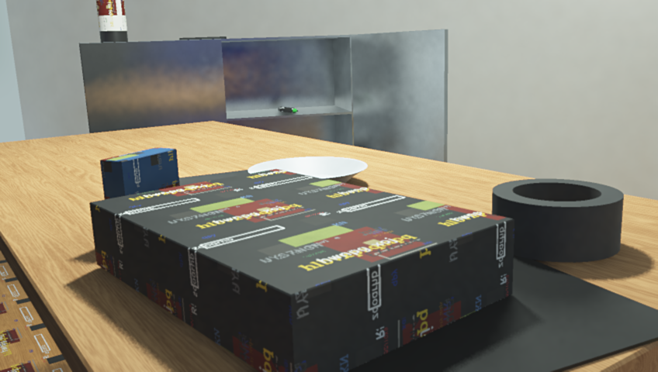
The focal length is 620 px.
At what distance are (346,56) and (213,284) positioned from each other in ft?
5.944

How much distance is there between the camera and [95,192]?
863 millimetres

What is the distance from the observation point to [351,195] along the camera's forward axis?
532 mm

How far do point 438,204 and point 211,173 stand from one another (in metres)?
0.550

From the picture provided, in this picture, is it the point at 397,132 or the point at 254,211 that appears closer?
the point at 254,211

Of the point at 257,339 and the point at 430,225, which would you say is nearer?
the point at 257,339

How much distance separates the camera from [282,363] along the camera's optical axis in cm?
33.9

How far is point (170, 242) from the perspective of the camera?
426 mm

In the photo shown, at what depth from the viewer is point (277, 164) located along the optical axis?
90.7cm

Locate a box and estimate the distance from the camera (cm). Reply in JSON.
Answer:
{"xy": [304, 265], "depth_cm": 36.5}

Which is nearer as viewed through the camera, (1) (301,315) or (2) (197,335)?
(1) (301,315)

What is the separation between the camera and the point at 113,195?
613mm

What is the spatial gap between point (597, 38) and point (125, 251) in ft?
8.627

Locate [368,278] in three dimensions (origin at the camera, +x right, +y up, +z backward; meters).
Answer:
(0.022, -0.053, -0.357)

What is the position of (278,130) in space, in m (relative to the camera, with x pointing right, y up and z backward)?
(-0.187, 0.207, -2.332)

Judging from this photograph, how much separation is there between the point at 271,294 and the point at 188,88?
1.722 metres

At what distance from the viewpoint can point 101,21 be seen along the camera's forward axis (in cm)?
204.4

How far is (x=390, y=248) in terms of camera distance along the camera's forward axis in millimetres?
390
